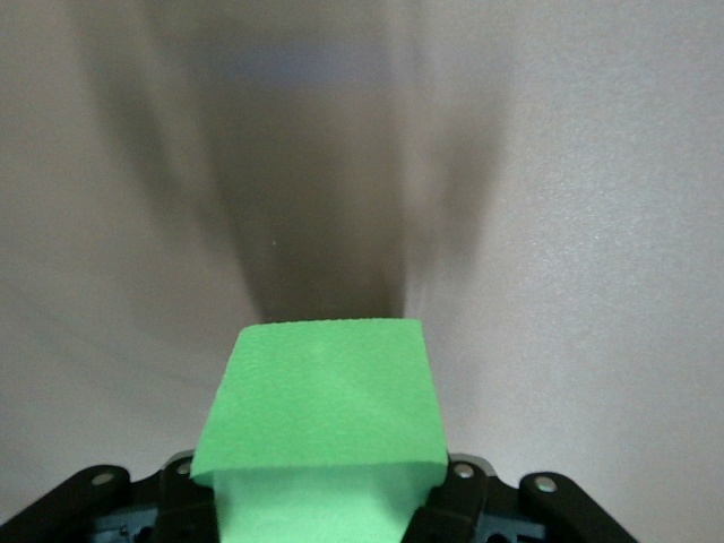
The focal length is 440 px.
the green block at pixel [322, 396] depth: 11.7cm
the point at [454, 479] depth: 11.1cm
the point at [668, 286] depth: 15.4cm
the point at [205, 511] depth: 9.0cm
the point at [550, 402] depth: 19.1cm
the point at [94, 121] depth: 16.7cm
